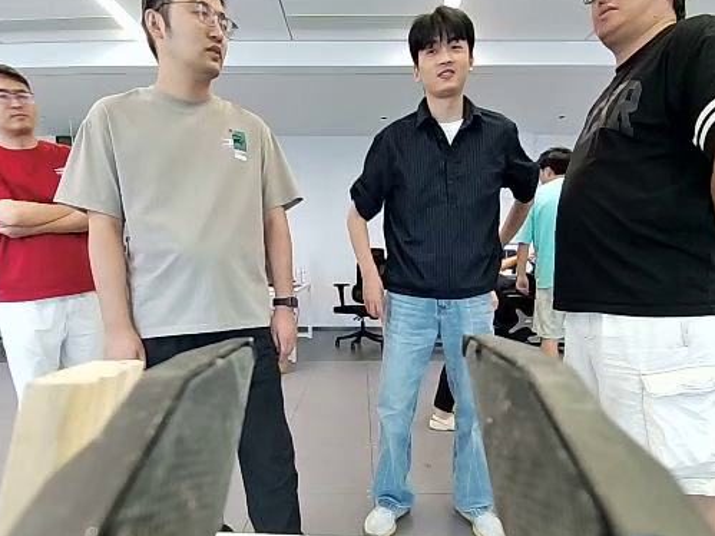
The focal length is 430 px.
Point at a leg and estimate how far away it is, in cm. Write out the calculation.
Position in the image: (411, 326)
Endpoints: (394, 513), (414, 296)
Span in pixels = sqrt((414 - 394)^2 + (513 - 296)^2) = 218 px
Real span: about 76.8 cm
Depth = focal length * real span / span in pixels = 430 * 76.8 / 218 = 151.5 cm
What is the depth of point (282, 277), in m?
1.147
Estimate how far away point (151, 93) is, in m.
0.972
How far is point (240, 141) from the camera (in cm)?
104.1
